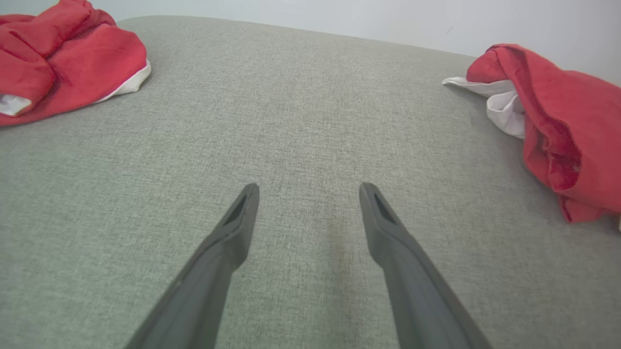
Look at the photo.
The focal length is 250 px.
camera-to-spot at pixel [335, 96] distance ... 22.5 cm
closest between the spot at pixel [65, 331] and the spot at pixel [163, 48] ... the spot at pixel [65, 331]
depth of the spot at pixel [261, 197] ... 15.2 cm
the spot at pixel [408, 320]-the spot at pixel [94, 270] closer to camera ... the spot at pixel [408, 320]
